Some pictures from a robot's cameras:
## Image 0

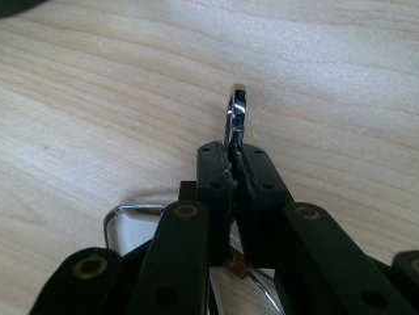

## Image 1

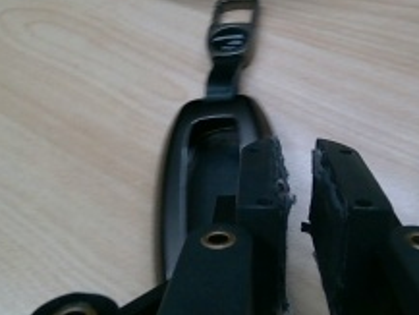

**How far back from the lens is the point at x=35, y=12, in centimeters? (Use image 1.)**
22.7 cm

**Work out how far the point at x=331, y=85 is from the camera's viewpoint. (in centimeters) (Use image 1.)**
16.2 cm

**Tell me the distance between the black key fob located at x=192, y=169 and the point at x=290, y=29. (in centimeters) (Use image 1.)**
8.5 cm

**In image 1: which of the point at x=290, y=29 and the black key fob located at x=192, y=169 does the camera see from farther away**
the point at x=290, y=29

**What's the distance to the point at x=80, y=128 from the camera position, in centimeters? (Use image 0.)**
12.3 cm

